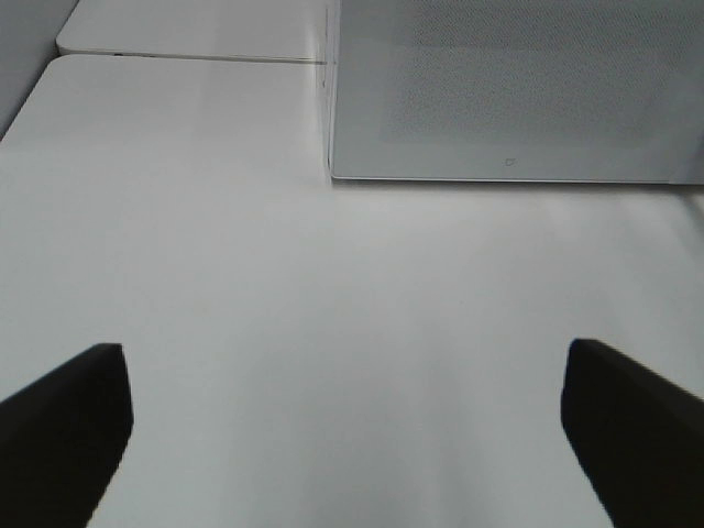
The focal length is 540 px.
depth of the point at (204, 426)
Tell me briefly.
About 36.3 cm.
Checking: how far is the point at (327, 298) from my camera right now? Tell me briefly.
Roughly 43.9 cm from the viewpoint.
Compared with the point at (451, 191), is the point at (656, 297) closer to the camera? Return a boolean.
True
Tell me how far into the scene the point at (696, 201) sits, measured from the camera. Answer in a sentence.
That's 54.3 cm.
